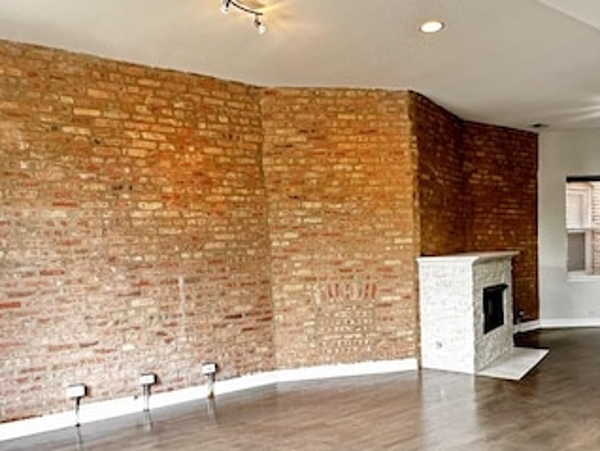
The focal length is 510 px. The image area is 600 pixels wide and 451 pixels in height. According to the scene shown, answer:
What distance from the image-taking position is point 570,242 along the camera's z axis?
25.6 feet

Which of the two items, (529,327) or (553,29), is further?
(529,327)

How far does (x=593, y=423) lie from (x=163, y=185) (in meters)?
3.93

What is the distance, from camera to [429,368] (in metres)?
5.24

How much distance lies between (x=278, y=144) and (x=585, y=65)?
9.60ft

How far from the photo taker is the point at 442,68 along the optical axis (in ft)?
15.6

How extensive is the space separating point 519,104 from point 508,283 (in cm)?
210

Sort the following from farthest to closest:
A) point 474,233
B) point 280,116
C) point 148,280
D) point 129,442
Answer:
point 474,233 → point 280,116 → point 148,280 → point 129,442

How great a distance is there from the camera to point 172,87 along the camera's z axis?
4.76 meters

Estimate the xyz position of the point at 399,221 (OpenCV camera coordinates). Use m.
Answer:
(1.08, -0.01, 5.38)

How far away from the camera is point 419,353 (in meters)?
5.32

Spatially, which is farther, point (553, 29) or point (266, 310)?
point (266, 310)

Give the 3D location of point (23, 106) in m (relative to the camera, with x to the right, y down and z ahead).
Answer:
(-2.04, -0.85, 4.12)

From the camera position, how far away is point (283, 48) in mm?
4262

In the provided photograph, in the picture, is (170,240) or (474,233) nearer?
(170,240)

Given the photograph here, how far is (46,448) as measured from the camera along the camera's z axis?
11.7 ft

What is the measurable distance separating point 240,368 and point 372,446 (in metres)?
2.03

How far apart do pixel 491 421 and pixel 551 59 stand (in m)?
3.11

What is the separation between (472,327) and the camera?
5.03 meters

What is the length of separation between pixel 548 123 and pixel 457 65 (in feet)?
10.0

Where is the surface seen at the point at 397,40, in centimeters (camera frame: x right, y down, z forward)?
(78, -140, 409)

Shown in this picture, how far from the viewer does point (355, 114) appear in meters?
5.41

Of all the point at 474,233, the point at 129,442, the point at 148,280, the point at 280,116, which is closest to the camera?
the point at 129,442
